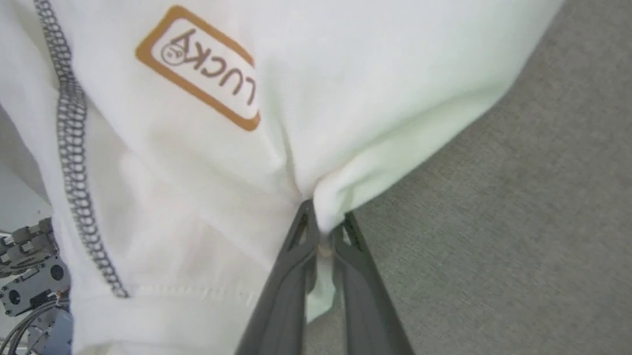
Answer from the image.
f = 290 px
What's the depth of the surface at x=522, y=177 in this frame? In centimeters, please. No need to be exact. That's 13 cm.
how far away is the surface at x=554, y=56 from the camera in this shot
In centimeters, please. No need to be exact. The depth is 12 cm.
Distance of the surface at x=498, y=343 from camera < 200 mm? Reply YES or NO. YES
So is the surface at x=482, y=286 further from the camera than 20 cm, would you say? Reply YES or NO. NO
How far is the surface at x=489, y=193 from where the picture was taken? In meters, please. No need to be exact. Looks like 0.13 m.
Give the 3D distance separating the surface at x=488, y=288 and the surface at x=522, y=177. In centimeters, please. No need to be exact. I get 6 cm.
